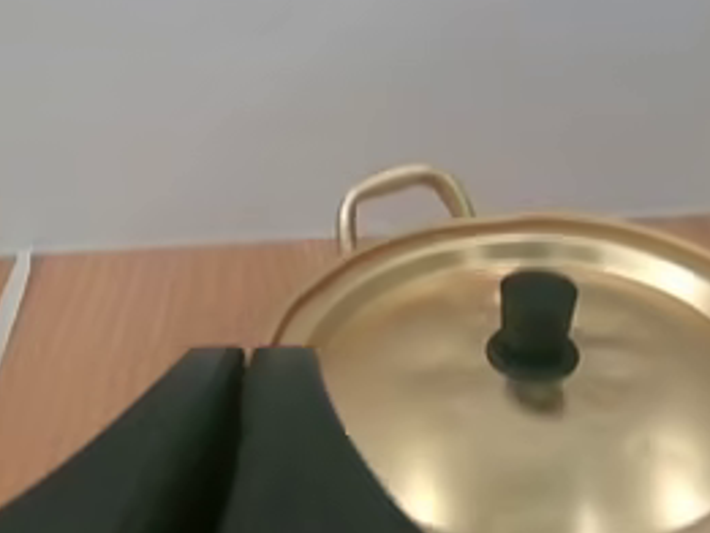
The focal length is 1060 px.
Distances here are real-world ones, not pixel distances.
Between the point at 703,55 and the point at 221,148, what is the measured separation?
23.3 cm

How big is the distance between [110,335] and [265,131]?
0.135m

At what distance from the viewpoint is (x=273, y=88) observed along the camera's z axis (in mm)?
492

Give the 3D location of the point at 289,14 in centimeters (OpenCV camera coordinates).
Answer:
(-3.0, -11.4, 47.1)

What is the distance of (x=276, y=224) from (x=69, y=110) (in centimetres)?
11.5

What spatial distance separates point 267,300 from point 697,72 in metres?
0.231

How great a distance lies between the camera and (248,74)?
0.487 m

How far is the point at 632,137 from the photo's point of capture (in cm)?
51.2

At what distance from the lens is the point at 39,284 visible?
0.451 m

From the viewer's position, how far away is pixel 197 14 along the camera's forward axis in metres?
0.469

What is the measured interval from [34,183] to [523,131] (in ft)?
0.785

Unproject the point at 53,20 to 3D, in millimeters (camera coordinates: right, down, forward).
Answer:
(-136, -111, 469)

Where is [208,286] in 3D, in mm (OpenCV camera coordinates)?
(-61, 8, 447)

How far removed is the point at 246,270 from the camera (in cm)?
45.7

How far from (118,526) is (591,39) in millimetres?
441

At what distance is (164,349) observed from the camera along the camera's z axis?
0.412 m

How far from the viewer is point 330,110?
1.638 feet

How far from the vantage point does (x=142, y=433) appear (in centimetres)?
10.0
